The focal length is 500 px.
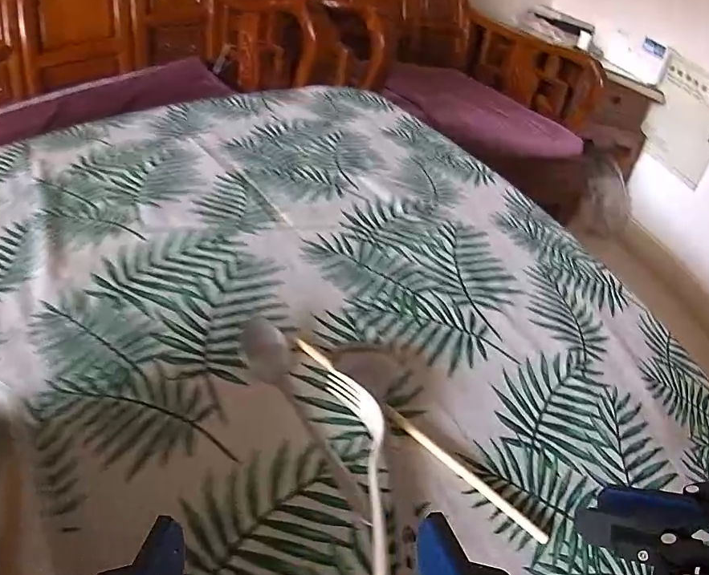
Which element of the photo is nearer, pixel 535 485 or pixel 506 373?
pixel 535 485

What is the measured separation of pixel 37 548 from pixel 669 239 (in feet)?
6.445

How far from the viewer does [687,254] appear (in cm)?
152.1

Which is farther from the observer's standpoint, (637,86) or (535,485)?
(637,86)

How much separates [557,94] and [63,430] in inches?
55.74

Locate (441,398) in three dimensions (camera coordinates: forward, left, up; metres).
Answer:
(0.299, -0.055, -0.068)

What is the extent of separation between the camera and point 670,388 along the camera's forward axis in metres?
0.360

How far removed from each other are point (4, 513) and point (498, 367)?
319 mm

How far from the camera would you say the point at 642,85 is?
1382 millimetres

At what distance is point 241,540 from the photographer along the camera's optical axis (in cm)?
20.7

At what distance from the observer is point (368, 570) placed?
0.208 m

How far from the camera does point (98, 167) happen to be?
1.499 ft

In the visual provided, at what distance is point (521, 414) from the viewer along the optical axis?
0.303 metres

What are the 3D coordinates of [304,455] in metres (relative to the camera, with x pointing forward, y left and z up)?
(0.251, 0.026, -0.089)

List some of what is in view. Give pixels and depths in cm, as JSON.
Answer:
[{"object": "cream plastic fork", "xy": [377, 497], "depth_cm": 22.6}]

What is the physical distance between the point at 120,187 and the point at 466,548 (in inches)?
16.49

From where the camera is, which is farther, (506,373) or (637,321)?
(637,321)

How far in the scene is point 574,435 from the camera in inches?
11.74
